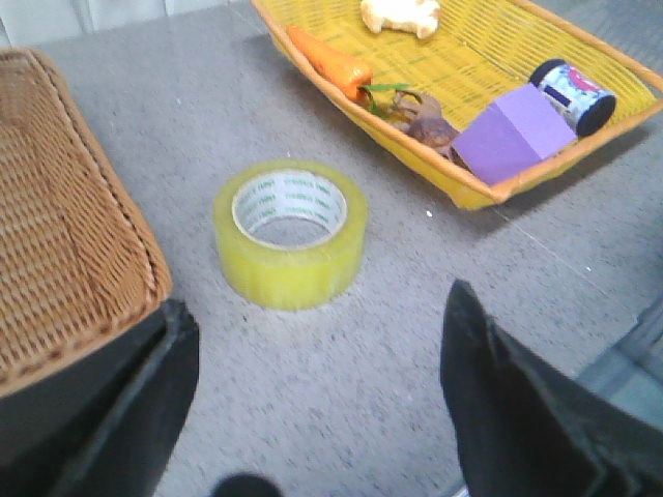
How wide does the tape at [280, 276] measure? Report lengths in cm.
10.0 cm

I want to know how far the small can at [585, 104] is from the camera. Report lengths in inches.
19.1 in

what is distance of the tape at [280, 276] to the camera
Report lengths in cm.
33.4 cm

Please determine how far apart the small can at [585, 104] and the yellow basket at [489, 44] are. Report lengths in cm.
17.6 cm

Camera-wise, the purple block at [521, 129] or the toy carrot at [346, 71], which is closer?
the purple block

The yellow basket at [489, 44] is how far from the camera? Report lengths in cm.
61.7 cm

